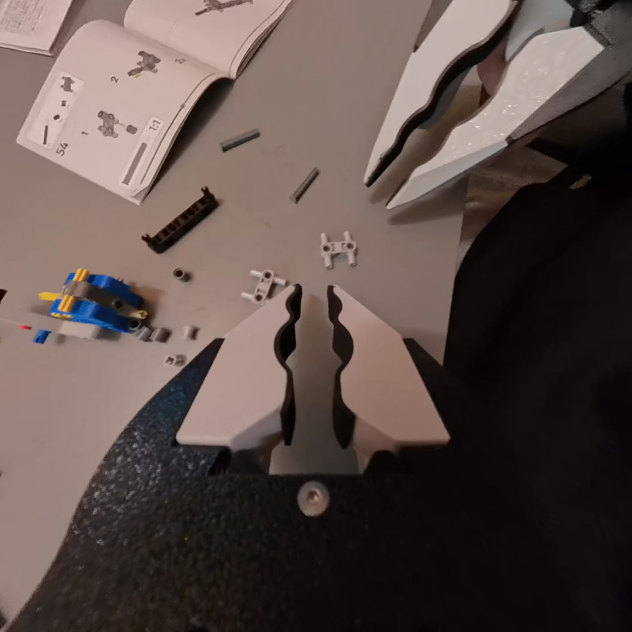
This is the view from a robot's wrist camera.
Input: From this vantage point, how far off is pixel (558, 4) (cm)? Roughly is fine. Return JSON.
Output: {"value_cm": 12}
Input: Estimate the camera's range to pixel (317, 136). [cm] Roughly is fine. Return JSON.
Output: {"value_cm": 21}
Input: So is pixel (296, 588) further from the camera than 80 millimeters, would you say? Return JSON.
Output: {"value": false}
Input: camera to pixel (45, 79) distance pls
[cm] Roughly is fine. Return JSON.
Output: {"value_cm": 20}
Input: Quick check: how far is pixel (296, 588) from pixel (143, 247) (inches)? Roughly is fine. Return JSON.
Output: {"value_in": 8}
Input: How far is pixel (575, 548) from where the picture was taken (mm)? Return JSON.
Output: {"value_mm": 125}
